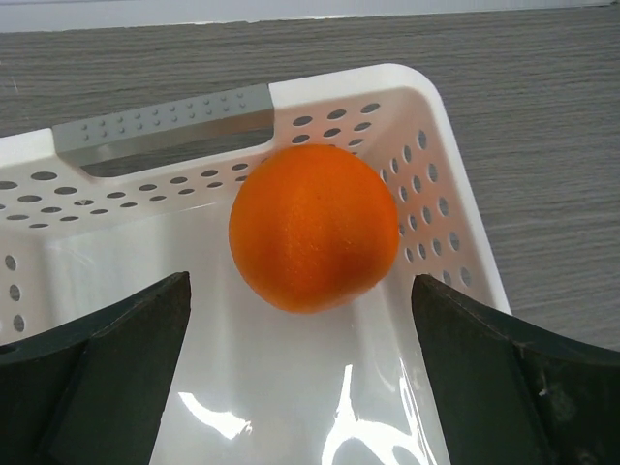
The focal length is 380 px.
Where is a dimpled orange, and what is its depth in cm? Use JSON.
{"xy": [315, 228], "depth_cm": 14.7}
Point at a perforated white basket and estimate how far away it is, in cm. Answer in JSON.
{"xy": [425, 184], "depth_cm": 16.4}
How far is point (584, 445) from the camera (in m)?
0.06
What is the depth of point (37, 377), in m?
0.07
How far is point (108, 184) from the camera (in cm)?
16.5
